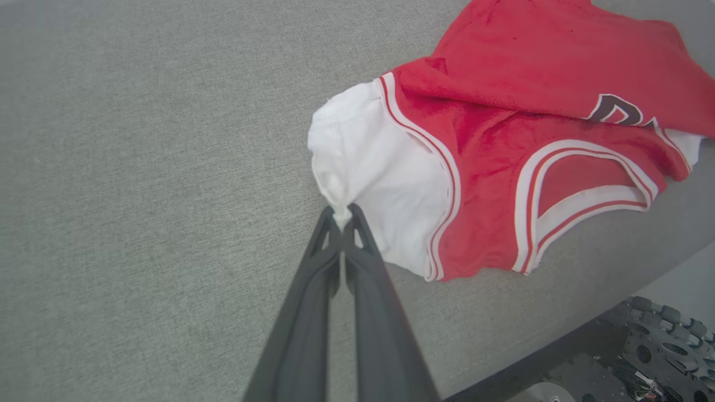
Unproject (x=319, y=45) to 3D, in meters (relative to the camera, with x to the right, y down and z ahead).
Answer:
(-0.035, -0.136, 0.252)

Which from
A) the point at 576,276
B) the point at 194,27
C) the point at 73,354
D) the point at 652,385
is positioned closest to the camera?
the point at 73,354

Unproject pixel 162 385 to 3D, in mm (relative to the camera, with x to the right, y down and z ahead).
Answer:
(-118, 117, 158)

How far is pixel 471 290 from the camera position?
7.91 inches

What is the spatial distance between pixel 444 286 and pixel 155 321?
0.635 ft

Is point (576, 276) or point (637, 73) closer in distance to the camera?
point (576, 276)

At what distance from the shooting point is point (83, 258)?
0.174m

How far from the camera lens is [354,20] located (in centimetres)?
26.9

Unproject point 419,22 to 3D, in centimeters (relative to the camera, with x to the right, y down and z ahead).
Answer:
(6.2, -17.2, 27.4)

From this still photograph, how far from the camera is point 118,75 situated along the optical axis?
0.749 feet

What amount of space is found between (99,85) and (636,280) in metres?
0.500

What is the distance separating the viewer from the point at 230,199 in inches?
7.61

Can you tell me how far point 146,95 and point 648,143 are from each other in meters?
0.436

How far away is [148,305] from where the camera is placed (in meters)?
0.169

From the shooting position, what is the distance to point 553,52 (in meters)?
0.258

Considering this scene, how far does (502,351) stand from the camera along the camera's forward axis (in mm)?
202

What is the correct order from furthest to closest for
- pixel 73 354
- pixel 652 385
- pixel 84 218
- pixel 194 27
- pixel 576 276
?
pixel 652 385, pixel 194 27, pixel 576 276, pixel 84 218, pixel 73 354

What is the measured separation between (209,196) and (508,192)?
22.0 centimetres

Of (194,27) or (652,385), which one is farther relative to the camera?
(652,385)

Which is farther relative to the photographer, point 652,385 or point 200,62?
point 652,385

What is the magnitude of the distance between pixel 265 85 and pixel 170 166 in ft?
0.323

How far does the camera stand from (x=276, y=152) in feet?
0.683

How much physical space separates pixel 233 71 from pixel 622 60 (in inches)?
14.81
